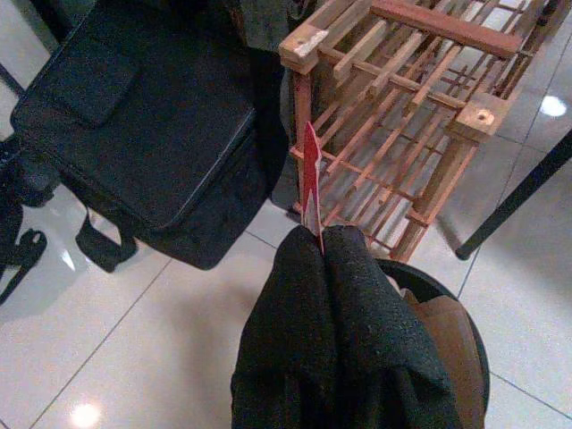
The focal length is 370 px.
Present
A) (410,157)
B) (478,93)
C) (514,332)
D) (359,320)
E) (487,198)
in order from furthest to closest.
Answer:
1. (487,198)
2. (514,332)
3. (410,157)
4. (478,93)
5. (359,320)

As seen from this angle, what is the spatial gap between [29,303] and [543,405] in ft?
3.26

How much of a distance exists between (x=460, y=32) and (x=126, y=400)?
765 millimetres

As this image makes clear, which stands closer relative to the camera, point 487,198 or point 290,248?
point 290,248

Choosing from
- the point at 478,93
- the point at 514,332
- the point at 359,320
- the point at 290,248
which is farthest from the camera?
the point at 514,332

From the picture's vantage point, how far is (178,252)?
0.71 m

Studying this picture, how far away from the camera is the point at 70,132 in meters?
0.65

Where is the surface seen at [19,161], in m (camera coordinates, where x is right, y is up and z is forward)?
(-0.618, 0.123, 0.827)

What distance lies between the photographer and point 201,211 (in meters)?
0.62

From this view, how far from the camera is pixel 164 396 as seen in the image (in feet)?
2.16

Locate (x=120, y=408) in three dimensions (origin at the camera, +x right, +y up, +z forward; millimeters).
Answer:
(-305, -352, 653)

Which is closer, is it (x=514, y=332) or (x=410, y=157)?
(x=410, y=157)

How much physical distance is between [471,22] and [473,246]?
1.427 ft

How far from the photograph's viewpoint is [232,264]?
76.6 centimetres

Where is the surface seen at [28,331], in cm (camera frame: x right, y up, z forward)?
(-52.5, -23.5, 72.7)

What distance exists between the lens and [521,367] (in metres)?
0.64

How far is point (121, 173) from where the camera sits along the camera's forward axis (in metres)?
0.60

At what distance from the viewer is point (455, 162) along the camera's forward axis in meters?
0.39

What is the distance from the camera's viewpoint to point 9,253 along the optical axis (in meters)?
0.75

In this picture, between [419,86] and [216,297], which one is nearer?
[419,86]

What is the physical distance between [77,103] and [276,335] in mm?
745

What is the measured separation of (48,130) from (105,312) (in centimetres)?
36.5

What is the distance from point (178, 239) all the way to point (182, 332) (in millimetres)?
188
